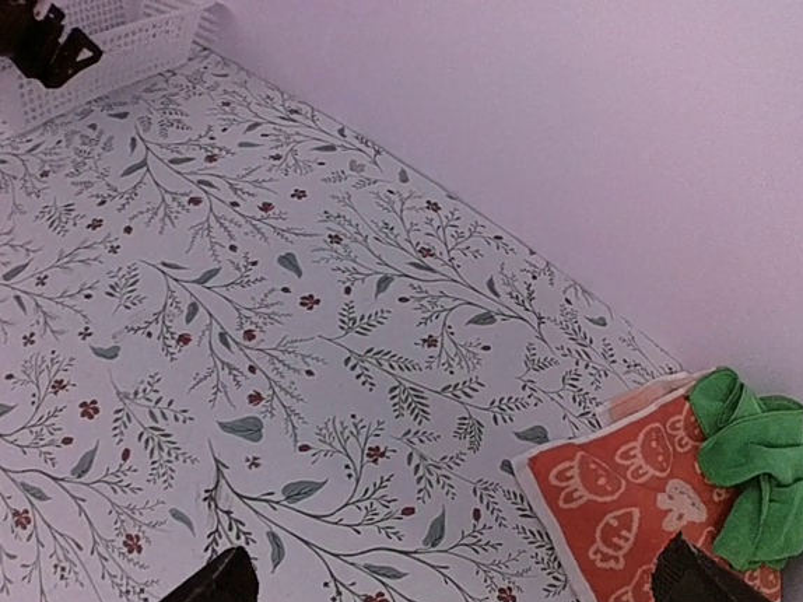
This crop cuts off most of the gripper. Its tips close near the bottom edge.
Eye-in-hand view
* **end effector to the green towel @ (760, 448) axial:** 0.23 m
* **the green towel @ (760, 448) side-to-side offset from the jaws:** Right 0.30 m
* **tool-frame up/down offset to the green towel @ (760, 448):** Down 0.18 m
